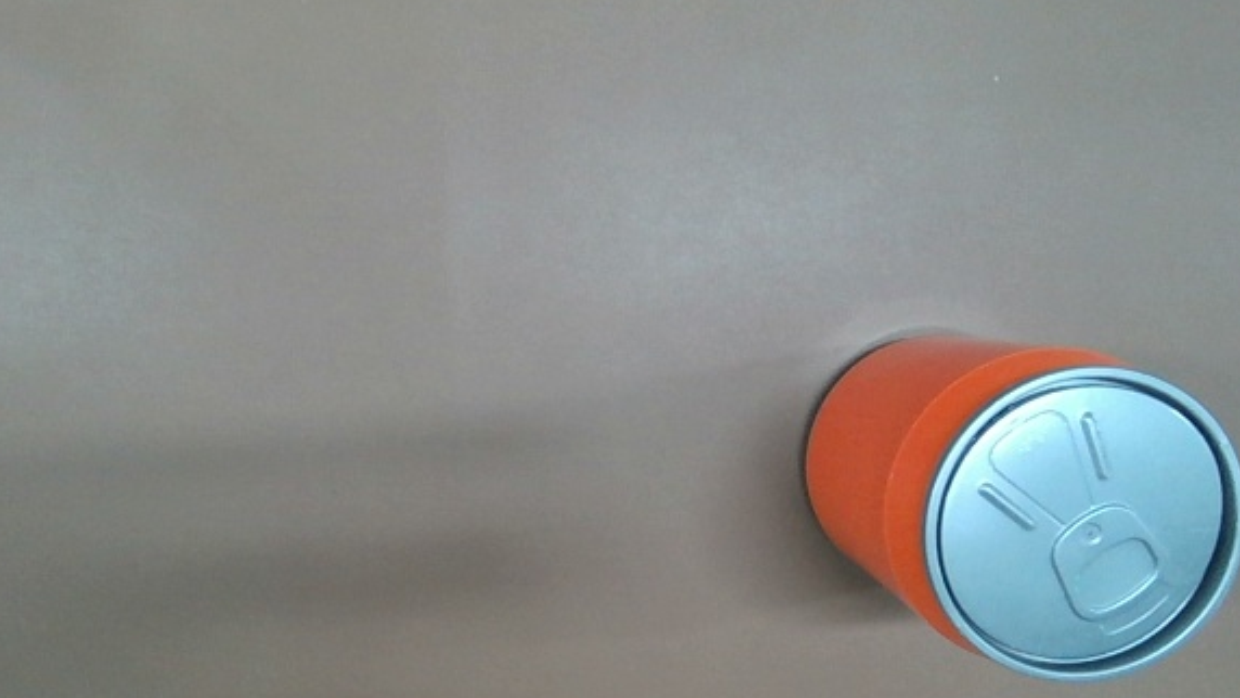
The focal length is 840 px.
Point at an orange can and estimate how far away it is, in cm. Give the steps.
Location: (1043, 497)
Edges: (956, 641), (1094, 351)
Size in the image = √((1094 - 956)² + (641 - 351)²) = 321 px
Actual size ≈ 16.9 cm
Distance from the camera = focal length × actual size / size in the image = 840 × 16.9 / 321 = 44.2 cm
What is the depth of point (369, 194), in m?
0.599
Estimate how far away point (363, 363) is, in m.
0.619
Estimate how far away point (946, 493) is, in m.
0.438
